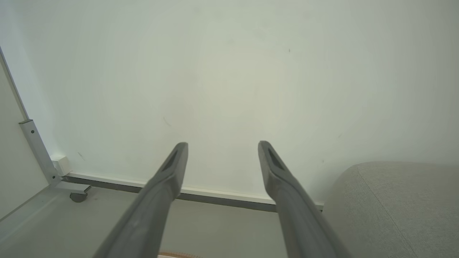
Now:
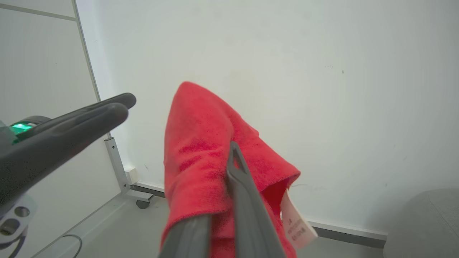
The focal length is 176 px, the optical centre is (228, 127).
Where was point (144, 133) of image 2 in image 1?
[73, 114]
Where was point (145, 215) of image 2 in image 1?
[82, 209]
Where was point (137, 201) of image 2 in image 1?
[71, 194]
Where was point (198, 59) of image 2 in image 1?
[136, 25]
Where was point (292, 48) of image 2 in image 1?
[242, 21]
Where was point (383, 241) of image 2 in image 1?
[320, 211]
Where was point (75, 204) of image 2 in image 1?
out of view
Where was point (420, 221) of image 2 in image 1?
[350, 191]
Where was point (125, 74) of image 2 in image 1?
[43, 40]
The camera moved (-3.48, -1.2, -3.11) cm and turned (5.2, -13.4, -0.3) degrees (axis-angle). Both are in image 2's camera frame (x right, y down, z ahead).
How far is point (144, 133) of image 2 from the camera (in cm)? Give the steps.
Match in image 1: (73, 114)
Lens distortion: small
With the camera's turn undone = (73, 114) rotated by (-5.2, 13.4, 0.3) degrees = (135, 130)
Disparity in x = 135 - 144 = -9 px, too small to triangulate
Depth by eye ≈ 80.8 cm
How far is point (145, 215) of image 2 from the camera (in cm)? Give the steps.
Match in image 1: (82, 209)
Lens distortion: too large to triangulate
Depth by eye ≈ 78.3 cm
